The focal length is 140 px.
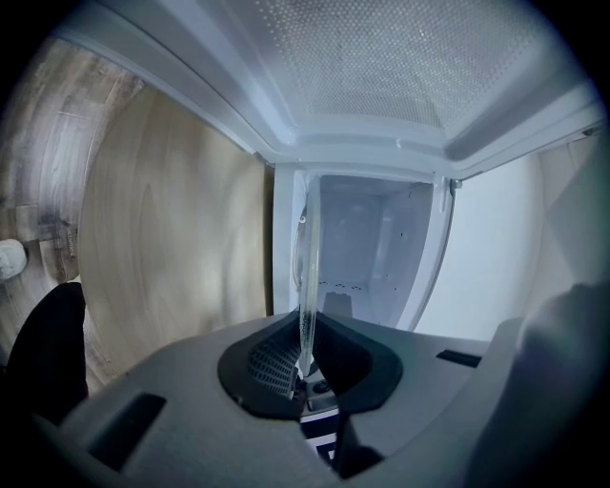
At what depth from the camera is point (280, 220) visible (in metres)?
0.191

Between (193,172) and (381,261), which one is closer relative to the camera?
(193,172)

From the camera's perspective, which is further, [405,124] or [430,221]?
[430,221]

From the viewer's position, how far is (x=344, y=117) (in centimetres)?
8.9

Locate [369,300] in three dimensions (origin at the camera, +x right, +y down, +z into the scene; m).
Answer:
(0.178, 0.162, 0.365)

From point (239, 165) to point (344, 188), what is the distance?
27.1 cm

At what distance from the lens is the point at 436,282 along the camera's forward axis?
155 mm

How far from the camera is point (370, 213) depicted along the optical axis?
39.5cm

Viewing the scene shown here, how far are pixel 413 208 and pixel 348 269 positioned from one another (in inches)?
11.59

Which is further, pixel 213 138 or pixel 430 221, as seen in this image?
pixel 430 221

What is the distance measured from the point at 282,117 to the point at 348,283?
453mm

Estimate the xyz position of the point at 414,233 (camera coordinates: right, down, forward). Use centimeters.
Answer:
(16.4, -1.4, 18.6)

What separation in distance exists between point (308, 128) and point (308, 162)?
0.049 meters

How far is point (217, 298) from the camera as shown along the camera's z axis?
13.2cm

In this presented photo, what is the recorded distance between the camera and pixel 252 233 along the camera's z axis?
7.19 inches

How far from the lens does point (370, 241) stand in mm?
413

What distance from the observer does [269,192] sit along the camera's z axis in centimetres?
20.9

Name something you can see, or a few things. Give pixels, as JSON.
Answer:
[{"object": "glass plate", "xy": [308, 275]}]
